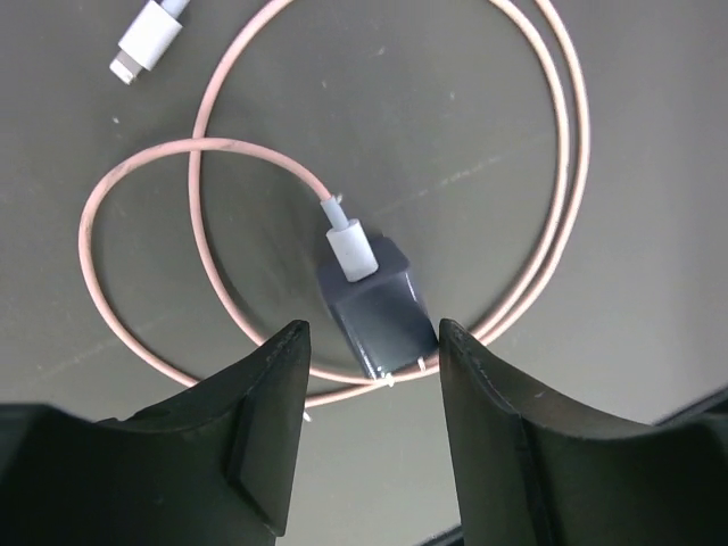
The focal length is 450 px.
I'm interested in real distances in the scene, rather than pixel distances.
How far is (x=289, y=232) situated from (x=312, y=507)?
0.445ft

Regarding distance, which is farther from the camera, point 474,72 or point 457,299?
point 457,299

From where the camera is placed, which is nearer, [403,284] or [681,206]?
[403,284]

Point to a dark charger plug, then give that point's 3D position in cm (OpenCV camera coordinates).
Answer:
(378, 315), at (0.2, 1.3, 13.3)

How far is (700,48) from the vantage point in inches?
5.98

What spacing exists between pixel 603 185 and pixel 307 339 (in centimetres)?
12.3

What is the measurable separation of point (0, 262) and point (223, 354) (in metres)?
0.070

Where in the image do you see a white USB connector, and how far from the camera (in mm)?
(354, 249), 128 mm

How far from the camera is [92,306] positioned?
0.139m

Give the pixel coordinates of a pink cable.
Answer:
[562, 183]

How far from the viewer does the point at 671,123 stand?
162 mm

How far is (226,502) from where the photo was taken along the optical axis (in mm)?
71

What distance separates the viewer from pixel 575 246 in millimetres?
176

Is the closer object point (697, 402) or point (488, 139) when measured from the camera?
point (488, 139)

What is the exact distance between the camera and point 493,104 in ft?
0.467

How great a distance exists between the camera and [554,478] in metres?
0.052

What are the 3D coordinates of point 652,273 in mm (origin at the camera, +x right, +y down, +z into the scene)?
(124, 0, 193)

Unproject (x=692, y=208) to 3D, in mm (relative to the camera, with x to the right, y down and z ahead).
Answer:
(134, -27, 182)

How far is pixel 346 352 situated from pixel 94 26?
12.5 centimetres

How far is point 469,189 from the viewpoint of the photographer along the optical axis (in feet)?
0.503
